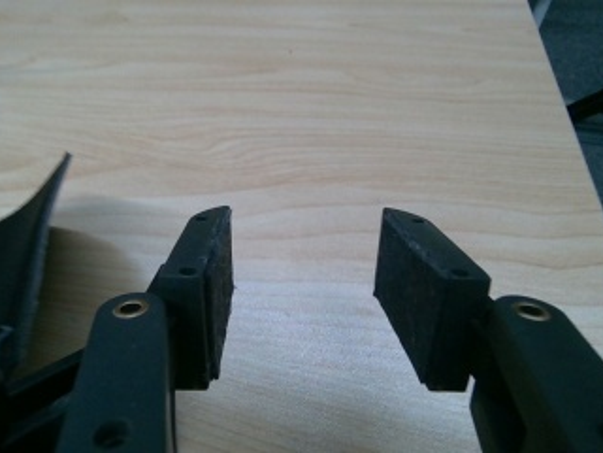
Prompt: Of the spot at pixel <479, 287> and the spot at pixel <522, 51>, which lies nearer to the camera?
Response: spot at pixel <479, 287>

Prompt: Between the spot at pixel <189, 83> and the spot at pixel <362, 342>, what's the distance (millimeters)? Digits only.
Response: 190

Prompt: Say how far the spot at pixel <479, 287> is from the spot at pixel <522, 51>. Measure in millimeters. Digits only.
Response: 248

